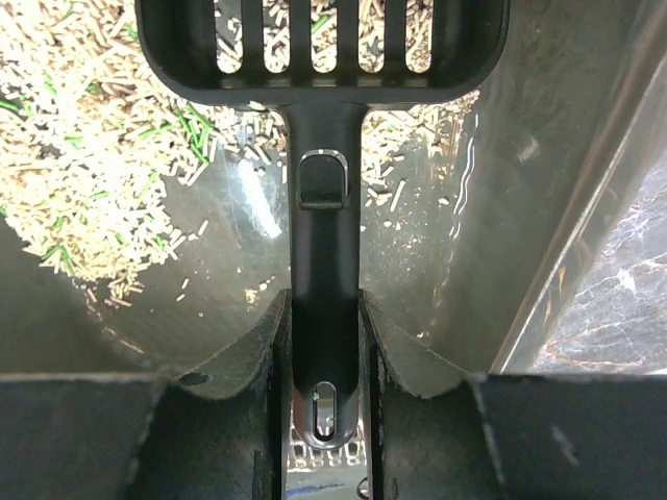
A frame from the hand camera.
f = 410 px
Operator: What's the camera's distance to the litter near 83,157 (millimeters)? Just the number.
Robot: 186
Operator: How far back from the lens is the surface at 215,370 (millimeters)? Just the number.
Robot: 82
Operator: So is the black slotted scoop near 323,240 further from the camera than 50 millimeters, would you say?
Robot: Yes.
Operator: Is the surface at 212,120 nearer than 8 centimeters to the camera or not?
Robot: No.
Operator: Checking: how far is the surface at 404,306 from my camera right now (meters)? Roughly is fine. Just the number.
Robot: 0.25
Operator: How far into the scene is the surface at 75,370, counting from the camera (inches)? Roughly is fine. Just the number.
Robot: 9
